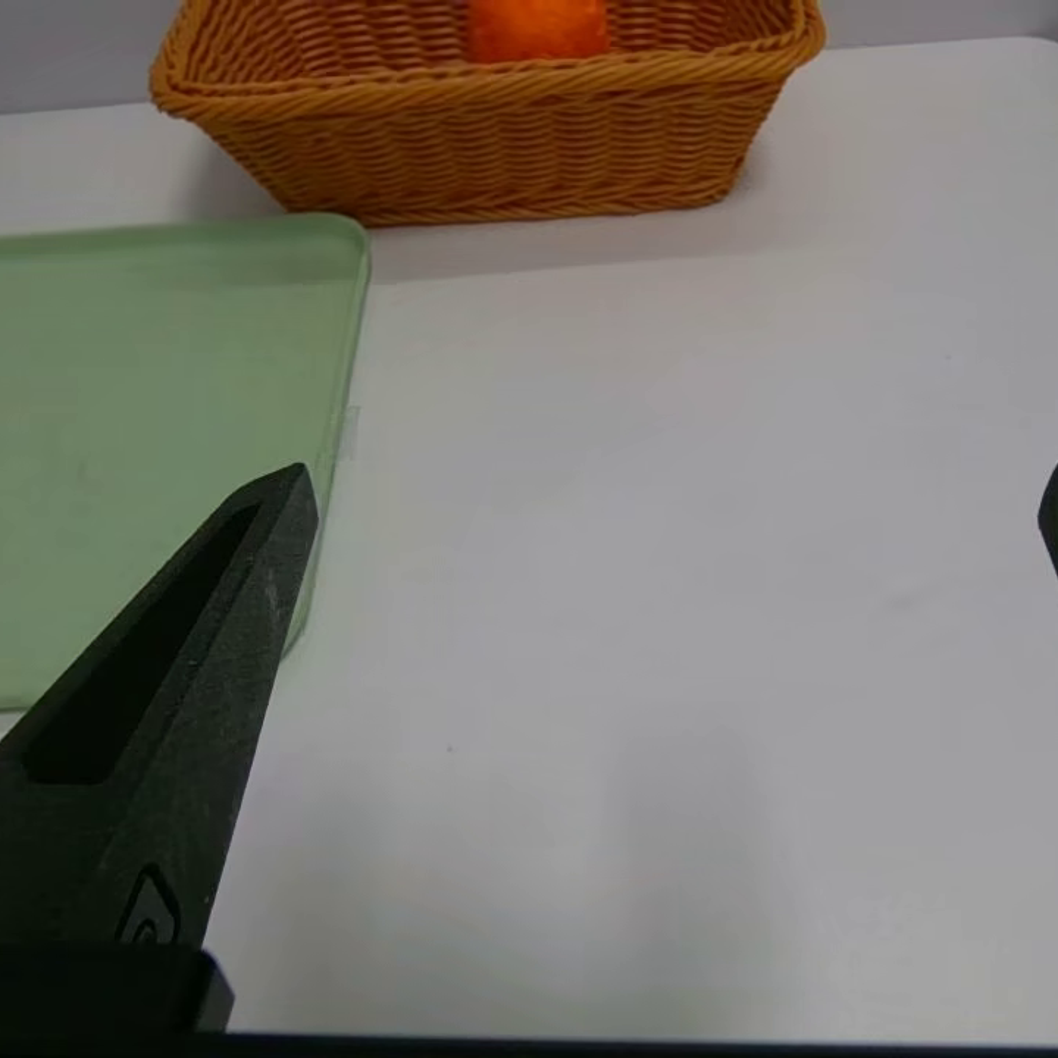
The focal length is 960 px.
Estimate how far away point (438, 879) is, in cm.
26.9
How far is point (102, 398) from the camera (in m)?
0.403
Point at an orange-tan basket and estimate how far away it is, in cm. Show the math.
Pixel: (391, 134)
Opposite edges: (166, 113), (767, 113)
Span in pixels = 767 - 166 = 601 px
Physical span ≈ 25.6 cm
Distance = focal length * physical span / span in pixels = 960 * 25.6 / 601 = 40.9 cm
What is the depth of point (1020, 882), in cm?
25.9
